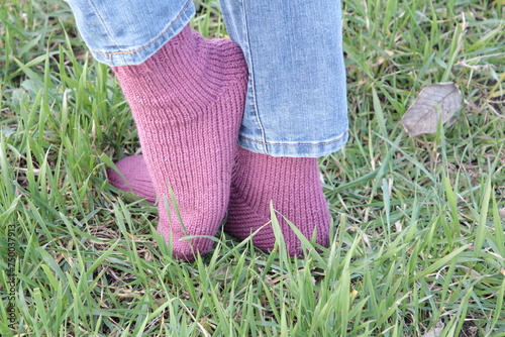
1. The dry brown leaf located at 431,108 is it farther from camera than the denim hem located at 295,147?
yes
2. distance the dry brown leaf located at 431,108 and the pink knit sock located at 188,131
~402 mm
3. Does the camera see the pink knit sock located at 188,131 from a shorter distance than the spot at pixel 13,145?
yes
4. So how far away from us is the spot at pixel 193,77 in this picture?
~954 mm
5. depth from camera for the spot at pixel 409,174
~1208 mm
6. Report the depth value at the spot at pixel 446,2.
~1372 mm
